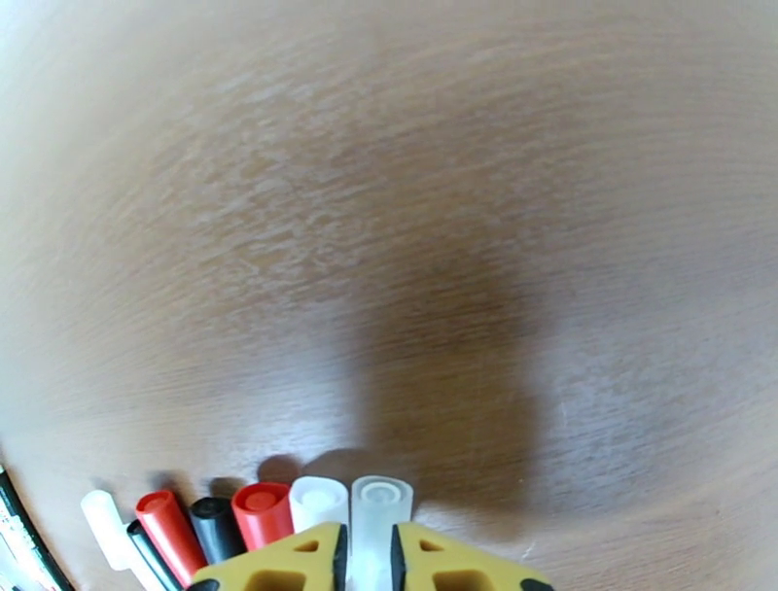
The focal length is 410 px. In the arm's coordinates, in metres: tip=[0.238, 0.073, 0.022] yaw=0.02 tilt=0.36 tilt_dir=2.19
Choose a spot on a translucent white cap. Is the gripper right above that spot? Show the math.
Translucent white cap: at (380, 500)
Spot straight below the gripper: (394, 512)
Gap right in the image ~ -0.004 m
Gap up in the image ~ 0.002 m
Image right, in the arm's axes = (cos(yaw), sin(yaw)) = (cos(0.02), sin(0.02)) = (1.000, 0.020)
Image up, in the arm's axes = (-sin(yaw), cos(yaw)) = (-0.020, 1.000)
Move = gap right * image right + gap up * image up = -0.004 * (1.000, 0.020) + 0.002 * (-0.020, 1.000) = (-0.004, 0.002) m
New position = tip + move = (0.238, 0.073) + (-0.004, 0.002) = (0.234, 0.075) m
Distance to move = sqrt((-0.004)**2 + 0.002**2) = 0.004 m
Lined up (within 0.02 m)? 0.004 < 0.02, so yes
